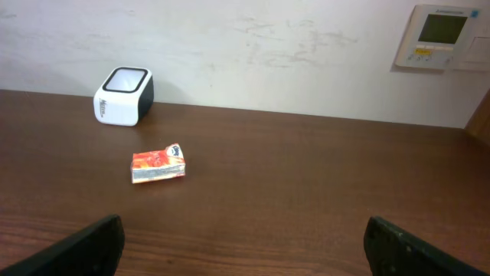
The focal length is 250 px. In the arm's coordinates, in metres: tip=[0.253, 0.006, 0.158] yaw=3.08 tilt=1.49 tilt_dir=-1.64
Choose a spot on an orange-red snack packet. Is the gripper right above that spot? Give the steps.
Orange-red snack packet: pixel (157, 165)
Spot straight below the gripper: below the picture
Gap right in the picture ≈ -0.113 m
Gap up in the picture ≈ 0.224 m
Picture right, in the arm's axes = (cos(yaw), sin(yaw)) = (cos(3.08), sin(3.08)) = (-0.998, 0.062)
Picture up, in the arm's axes = (-sin(yaw), cos(yaw)) = (-0.062, -0.998)
Move = gap right · picture right + gap up · picture up = -0.113 · (-0.998, 0.062) + 0.224 · (-0.062, -0.998) = (0.099, -0.231) m
Goal = tip + move = (0.253, 0.006) + (0.099, -0.231) = (0.352, -0.225) m
Distance to move = √(0.099² + (-0.231)²) = 0.251 m
Lined up (within 0.02 m)? 0.251 ≥ 0.02, so no
